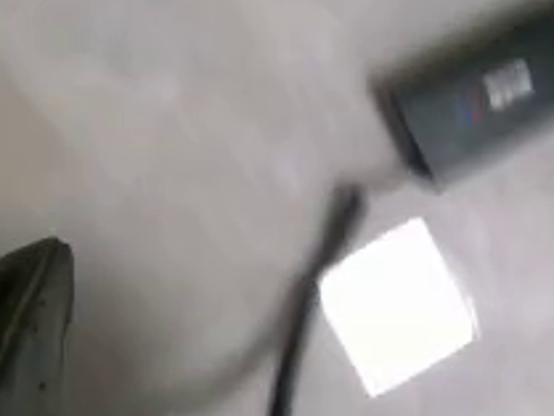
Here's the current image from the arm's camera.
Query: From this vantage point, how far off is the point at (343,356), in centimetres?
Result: The point at (343,356) sits about 85.3 centimetres away.
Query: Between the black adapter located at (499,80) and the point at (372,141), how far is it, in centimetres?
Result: It comes to 13.1 centimetres.
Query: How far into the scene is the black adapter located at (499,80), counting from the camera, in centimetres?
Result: Looks like 81.1 centimetres.
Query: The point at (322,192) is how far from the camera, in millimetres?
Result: About 821 millimetres.
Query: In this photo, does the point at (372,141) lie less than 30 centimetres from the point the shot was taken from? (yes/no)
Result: No
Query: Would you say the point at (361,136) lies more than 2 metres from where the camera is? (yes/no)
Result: No
